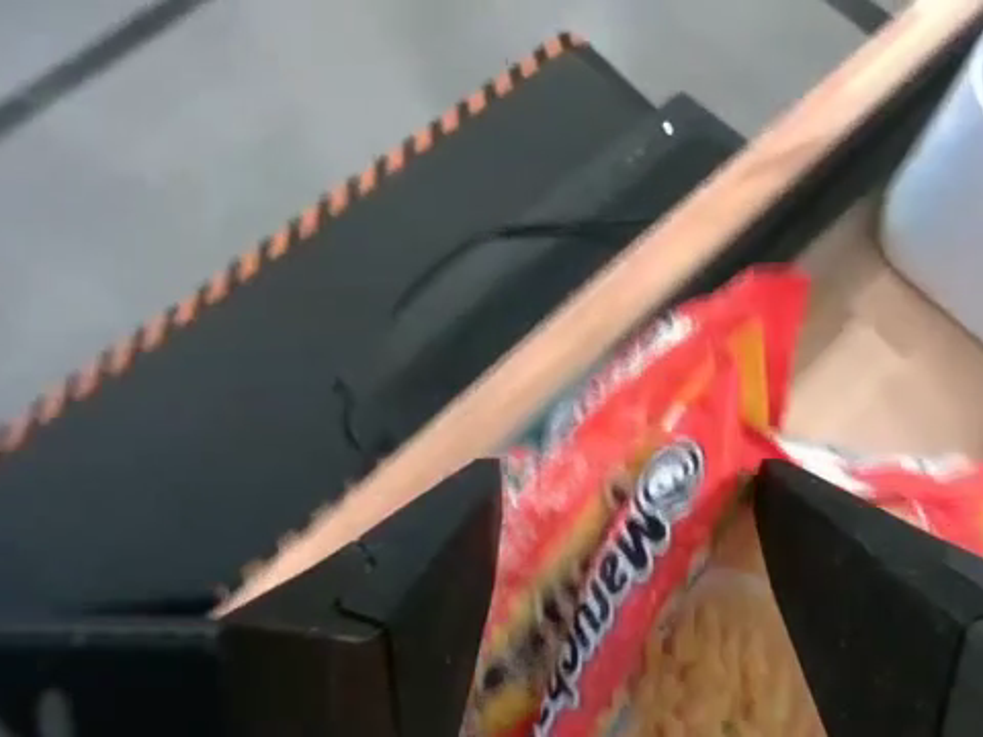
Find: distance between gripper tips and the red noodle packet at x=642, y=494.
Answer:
The fingertips are 5mm from the red noodle packet at x=642, y=494.
